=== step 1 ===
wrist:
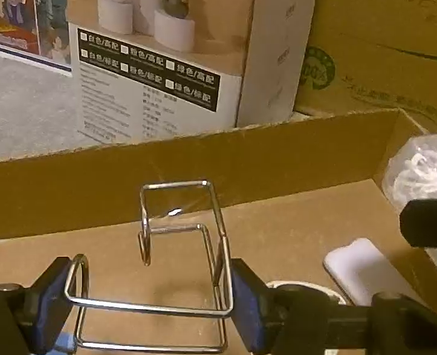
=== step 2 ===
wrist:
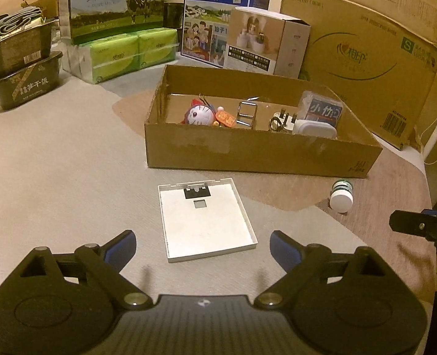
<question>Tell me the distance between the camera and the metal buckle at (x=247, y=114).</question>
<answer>39.4 cm from the camera.</answer>
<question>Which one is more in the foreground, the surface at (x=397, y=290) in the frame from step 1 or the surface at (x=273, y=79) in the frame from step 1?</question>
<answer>Looks like the surface at (x=397, y=290) in the frame from step 1.</answer>
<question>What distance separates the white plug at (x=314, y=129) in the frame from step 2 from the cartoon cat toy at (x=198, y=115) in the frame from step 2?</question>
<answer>Roughly 15.4 cm in a straight line.</answer>
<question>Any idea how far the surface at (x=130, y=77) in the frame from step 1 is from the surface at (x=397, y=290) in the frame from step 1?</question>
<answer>Looks like 20.9 cm.</answer>
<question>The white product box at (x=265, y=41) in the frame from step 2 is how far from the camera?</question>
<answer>I'd estimate 37.6 cm.</answer>
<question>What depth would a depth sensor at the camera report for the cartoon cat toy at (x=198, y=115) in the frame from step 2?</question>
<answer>About 29.3 cm from the camera.</answer>
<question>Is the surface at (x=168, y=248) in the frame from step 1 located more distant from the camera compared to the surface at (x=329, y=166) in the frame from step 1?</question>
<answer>no</answer>
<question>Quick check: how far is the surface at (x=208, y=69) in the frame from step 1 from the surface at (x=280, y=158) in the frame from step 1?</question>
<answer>That's roughly 7.3 cm.</answer>
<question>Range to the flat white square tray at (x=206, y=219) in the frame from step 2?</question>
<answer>Somewhere near 22.8 cm.</answer>
